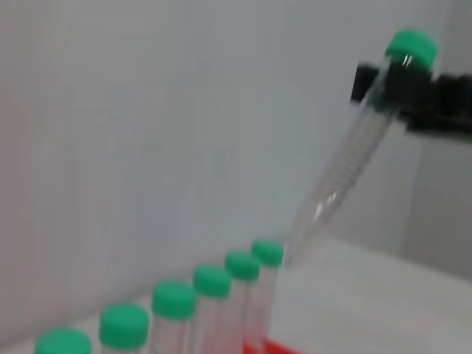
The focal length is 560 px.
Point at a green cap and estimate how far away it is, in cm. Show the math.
Location: (124, 321)
Edge pixels: (99, 327), (148, 327)
Size in pixels = 148 − 99 = 49 px
True size ≈ 2.1 cm
Distance from the camera = focal length × true size ÷ size in pixels = 560 × 2.1 ÷ 49 = 24.0 cm
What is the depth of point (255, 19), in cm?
61.7
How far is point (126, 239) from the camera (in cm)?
52.6
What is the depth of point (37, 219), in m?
0.44
